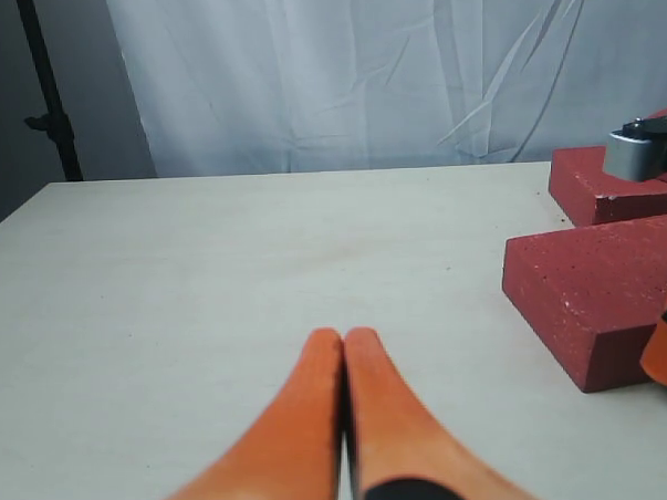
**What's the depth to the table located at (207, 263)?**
Roughly 53.0 cm from the viewpoint.

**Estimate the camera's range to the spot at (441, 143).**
The spot at (441, 143) sits about 74.0 cm away.

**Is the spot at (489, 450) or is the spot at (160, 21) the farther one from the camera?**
The spot at (160, 21) is deeper.

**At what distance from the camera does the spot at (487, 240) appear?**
Maybe 53.9 cm.

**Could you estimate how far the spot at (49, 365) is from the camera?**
I'd say 41.8 cm.

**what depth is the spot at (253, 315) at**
45.7 cm or so.

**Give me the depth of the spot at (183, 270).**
It's 52.3 cm away.

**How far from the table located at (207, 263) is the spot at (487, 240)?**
27.6 cm or so.

